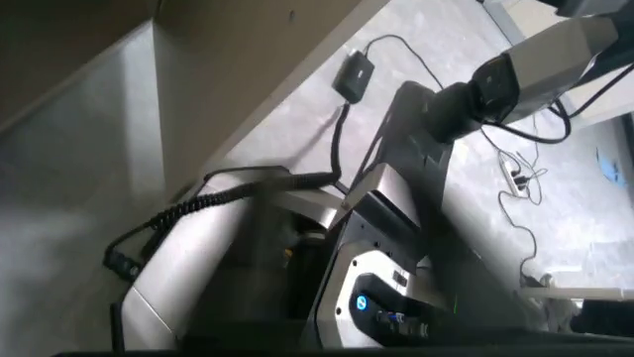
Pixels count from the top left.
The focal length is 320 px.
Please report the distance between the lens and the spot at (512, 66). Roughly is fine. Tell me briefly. Roughly 0.43 meters from the viewpoint.
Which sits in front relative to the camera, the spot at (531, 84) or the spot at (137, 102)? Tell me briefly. The spot at (531, 84).
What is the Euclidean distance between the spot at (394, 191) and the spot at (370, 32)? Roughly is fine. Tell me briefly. 1.03 meters or so.
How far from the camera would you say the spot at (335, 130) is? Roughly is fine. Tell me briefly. The camera is 1.04 meters from the spot at (335, 130).
